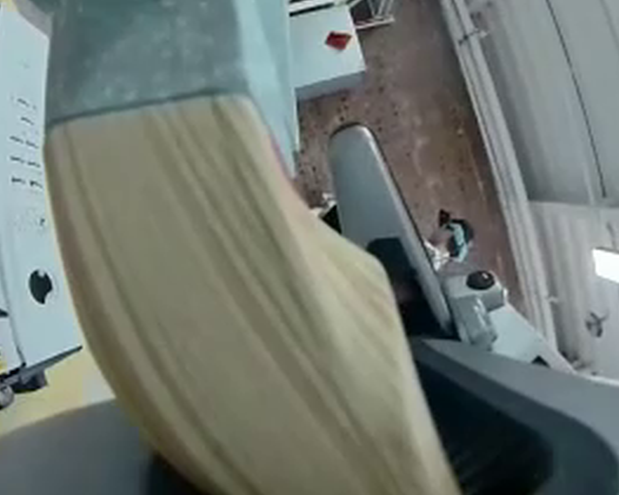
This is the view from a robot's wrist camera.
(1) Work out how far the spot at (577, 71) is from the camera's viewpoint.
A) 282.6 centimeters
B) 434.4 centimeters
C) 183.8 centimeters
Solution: C
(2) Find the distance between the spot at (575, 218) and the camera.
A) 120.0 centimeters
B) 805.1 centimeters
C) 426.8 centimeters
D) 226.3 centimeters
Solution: D
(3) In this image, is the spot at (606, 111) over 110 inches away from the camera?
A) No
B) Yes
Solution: A
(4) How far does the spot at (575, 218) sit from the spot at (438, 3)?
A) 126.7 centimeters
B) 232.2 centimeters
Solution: B
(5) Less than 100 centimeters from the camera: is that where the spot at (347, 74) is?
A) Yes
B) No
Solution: B
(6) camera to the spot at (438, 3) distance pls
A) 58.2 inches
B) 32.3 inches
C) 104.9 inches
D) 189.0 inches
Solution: C
